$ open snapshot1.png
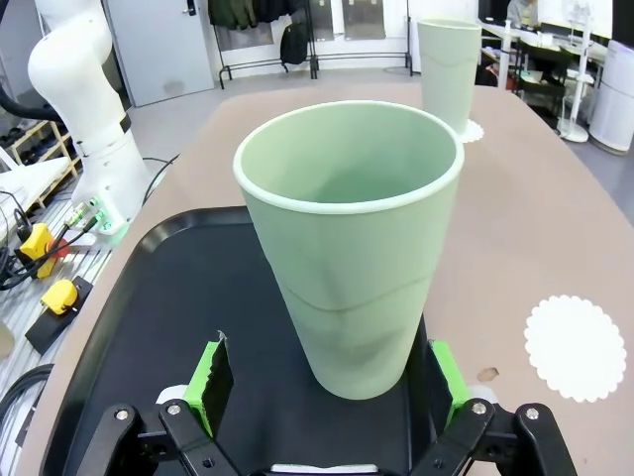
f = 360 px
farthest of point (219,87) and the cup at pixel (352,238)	point (219,87)
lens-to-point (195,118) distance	2955mm
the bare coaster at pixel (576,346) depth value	219mm
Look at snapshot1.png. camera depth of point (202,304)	285mm
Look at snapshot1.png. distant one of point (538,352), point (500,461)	point (538,352)
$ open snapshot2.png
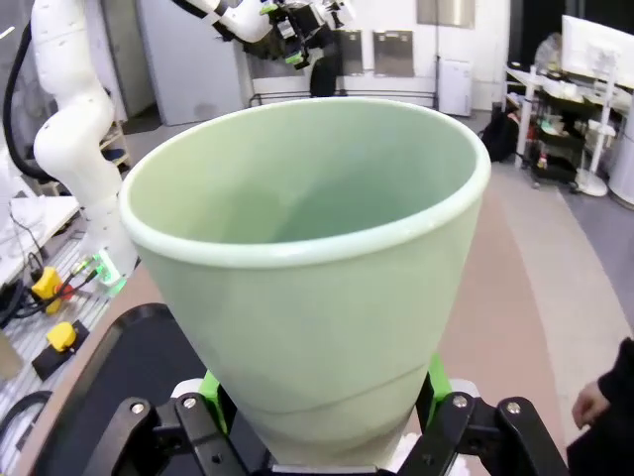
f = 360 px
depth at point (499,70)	3232mm
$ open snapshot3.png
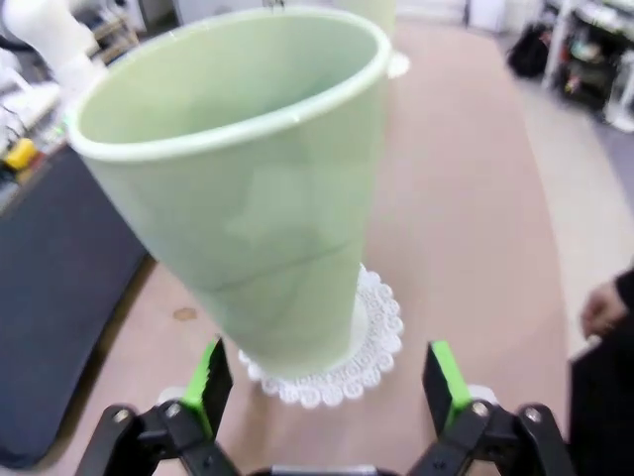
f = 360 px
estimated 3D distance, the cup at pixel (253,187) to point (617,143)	2540mm
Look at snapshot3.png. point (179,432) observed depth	81mm
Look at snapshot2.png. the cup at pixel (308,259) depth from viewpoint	50mm
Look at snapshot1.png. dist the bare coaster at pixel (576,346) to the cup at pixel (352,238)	229mm
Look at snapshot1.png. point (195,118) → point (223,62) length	1101mm
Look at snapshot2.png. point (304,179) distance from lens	123mm
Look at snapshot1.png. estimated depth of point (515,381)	210mm
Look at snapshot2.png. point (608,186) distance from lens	2165mm
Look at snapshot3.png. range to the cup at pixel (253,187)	70mm
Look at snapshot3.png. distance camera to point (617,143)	1646mm
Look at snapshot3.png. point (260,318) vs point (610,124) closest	point (260,318)
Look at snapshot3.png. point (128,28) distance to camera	2594mm
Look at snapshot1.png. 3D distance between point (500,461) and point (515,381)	151mm
